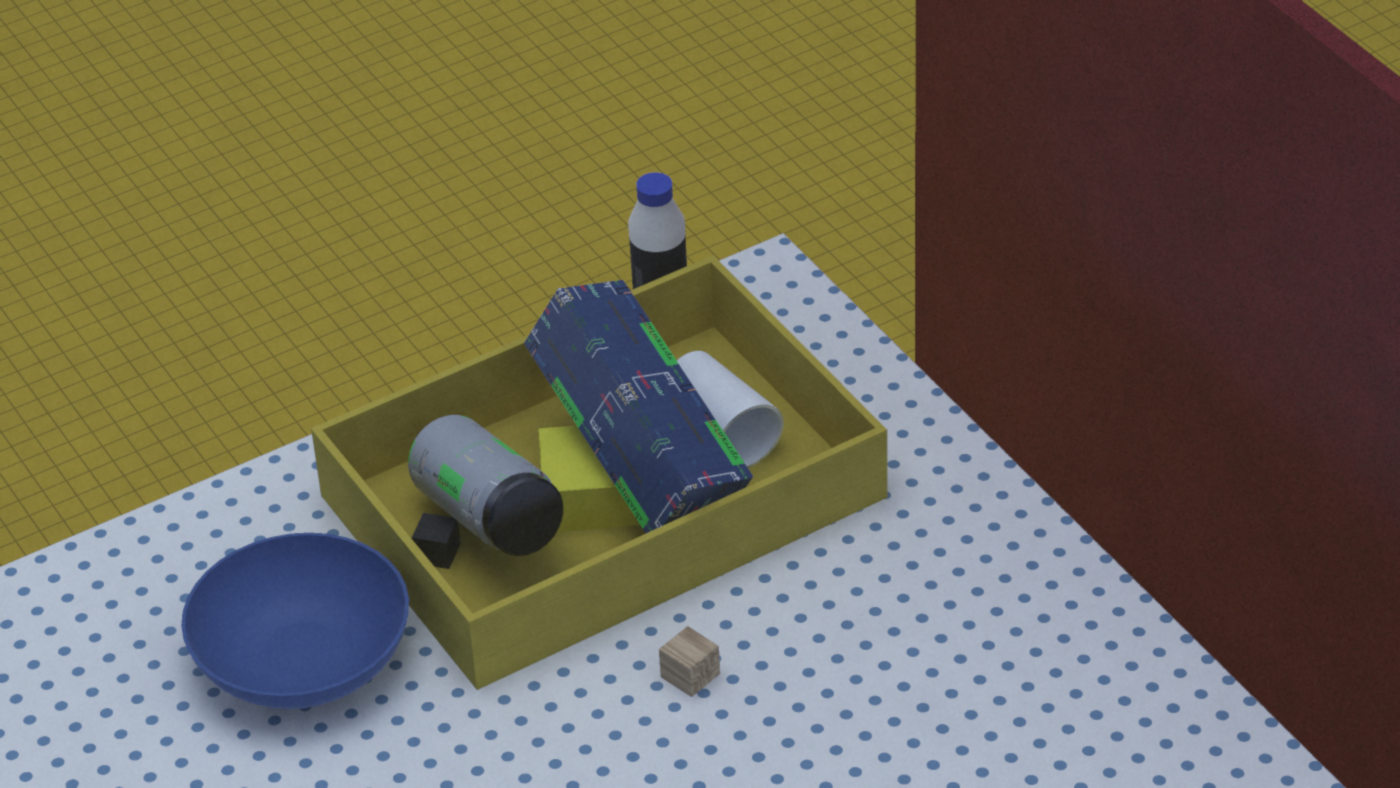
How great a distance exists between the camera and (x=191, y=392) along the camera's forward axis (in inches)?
159.28

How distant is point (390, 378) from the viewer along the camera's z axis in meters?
4.050

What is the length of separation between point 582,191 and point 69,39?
0.729 m

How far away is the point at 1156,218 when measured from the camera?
2.908 metres

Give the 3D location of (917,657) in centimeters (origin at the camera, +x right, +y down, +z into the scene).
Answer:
(16.7, 20.3, 280.2)

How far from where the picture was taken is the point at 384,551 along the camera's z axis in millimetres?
2865

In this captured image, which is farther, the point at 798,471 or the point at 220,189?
the point at 220,189

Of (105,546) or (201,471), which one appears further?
(201,471)

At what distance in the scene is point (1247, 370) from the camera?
2.875 m

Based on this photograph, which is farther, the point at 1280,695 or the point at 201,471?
the point at 201,471

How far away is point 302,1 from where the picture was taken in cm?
458.5

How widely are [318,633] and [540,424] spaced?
287 mm

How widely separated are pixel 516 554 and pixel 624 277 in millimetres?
1368

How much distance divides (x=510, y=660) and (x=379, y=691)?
0.104m

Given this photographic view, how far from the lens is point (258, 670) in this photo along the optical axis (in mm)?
2813

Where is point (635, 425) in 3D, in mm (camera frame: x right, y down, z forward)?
(-50, 25, 2842)

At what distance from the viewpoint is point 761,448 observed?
2.967 meters
